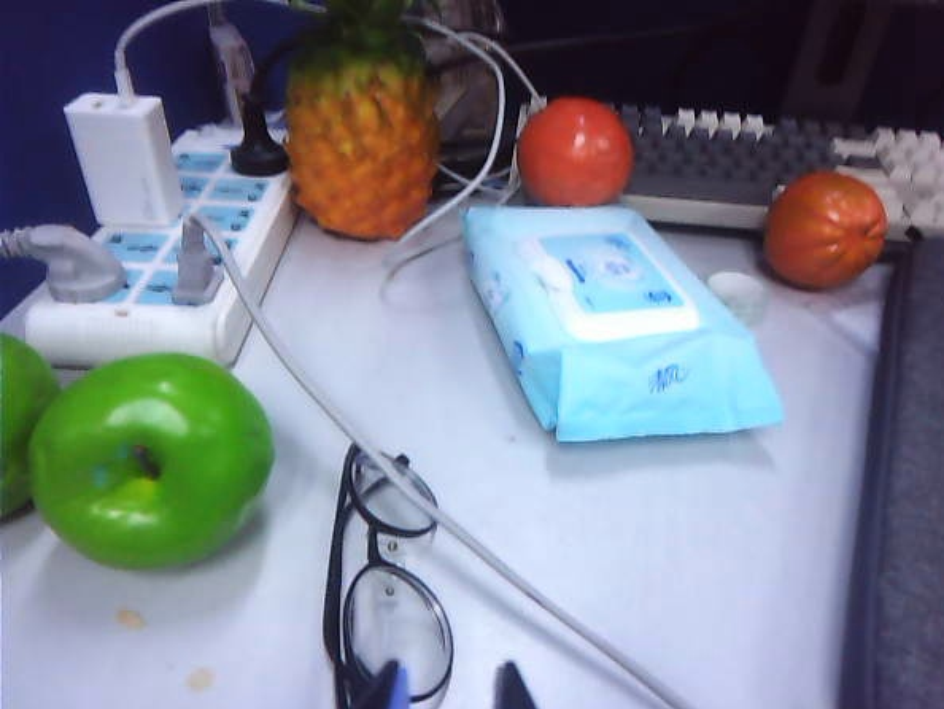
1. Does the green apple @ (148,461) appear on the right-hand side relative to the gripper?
No
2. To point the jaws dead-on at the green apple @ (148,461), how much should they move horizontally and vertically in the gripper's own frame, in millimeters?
Left 128mm, down 73mm
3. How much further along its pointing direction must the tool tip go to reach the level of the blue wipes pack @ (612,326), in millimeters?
Around 273mm
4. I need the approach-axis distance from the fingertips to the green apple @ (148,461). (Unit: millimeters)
Around 150mm
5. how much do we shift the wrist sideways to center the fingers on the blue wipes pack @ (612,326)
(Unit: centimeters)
Right 5.3cm
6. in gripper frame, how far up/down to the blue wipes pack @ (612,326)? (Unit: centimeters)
Down 7.4cm
